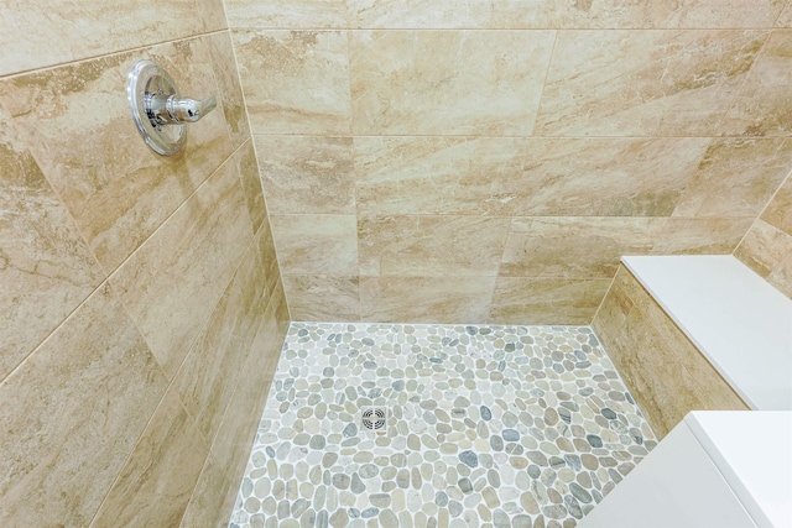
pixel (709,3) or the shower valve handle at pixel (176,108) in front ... the shower valve handle at pixel (176,108)
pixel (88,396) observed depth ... 57.3 cm
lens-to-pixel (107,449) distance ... 60.2 cm
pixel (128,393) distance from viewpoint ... 63.8 cm
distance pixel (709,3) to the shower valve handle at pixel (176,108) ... 109.6 cm
